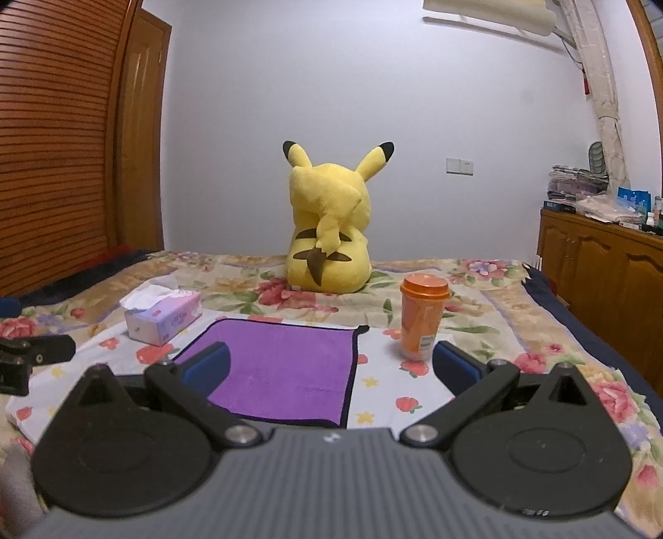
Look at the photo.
For the spot at (95, 393) versus the spot at (258, 404), closer to the camera is the spot at (95, 393).
The depth of the spot at (524, 217) exceeds that of the spot at (358, 359) by 1159 mm.
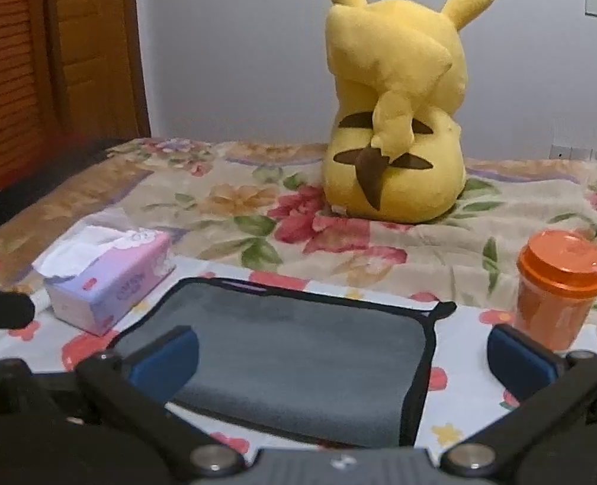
For the spot at (128, 89) versus the spot at (388, 275), closer to the camera is the spot at (388, 275).
The depth of the spot at (199, 265) exceeds that of the spot at (580, 264) by 291 mm.
